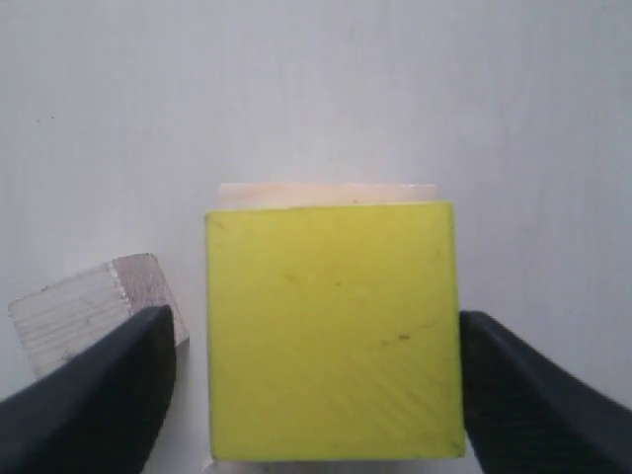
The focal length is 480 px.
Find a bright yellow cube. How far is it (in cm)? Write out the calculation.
Pixel: (334, 332)
Endpoints: (209, 325), (458, 319)
Span in the image = sqrt((458 - 209)^2 + (325 - 319)^2) = 249 px
True span: about 5.8 cm
Distance = focal length * true span / span in the image = 480 * 5.8 / 249 = 11.2 cm
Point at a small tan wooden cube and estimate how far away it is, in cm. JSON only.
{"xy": [83, 311], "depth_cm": 20.7}
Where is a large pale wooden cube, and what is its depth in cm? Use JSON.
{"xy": [326, 193], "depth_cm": 17.7}
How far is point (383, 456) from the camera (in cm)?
11.1
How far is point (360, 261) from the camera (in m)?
0.11
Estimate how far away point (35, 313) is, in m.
0.21
